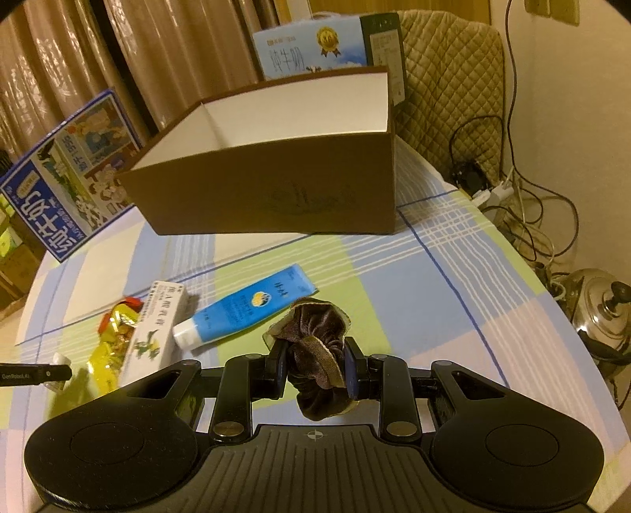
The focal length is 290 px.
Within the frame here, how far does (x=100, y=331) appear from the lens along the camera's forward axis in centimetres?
28.5

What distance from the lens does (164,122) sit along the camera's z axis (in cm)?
126.8

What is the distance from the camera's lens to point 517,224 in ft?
2.207

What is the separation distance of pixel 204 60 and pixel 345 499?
1624 mm

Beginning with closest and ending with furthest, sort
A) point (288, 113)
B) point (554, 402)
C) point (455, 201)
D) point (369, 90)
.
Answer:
point (554, 402) < point (455, 201) < point (369, 90) < point (288, 113)

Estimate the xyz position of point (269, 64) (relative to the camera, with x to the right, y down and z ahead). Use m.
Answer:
(-0.098, -0.440, 0.506)

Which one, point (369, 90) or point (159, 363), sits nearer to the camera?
point (159, 363)

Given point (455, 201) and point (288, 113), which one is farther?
point (288, 113)

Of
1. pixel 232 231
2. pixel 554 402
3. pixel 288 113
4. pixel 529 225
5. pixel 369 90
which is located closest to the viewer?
pixel 554 402

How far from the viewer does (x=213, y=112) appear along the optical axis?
47.1 cm

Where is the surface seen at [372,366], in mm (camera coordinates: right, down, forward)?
(20, 33, 98)

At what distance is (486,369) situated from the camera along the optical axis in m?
0.195

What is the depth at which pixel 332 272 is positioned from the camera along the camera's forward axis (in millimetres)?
294

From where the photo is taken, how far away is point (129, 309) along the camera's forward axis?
29.2cm

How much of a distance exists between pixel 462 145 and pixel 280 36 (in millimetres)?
559

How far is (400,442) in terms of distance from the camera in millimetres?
55

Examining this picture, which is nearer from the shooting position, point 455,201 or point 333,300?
point 333,300

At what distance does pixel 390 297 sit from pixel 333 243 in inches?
3.63

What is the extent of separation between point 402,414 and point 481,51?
85.0 centimetres

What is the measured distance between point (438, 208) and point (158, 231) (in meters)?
0.382

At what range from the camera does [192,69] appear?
1096 mm

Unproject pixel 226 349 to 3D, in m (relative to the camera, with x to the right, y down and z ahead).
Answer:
(-0.083, 0.071, 0.261)

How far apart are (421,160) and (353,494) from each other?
42.7 centimetres
